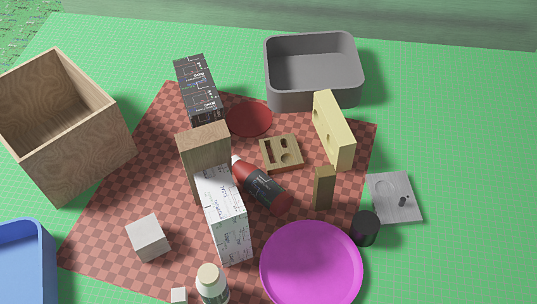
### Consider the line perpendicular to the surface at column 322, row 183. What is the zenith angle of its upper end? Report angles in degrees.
90°

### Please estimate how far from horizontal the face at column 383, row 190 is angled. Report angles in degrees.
0°

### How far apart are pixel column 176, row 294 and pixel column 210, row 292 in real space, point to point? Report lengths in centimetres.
7.6 cm

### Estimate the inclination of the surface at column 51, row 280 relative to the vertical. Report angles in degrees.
0°

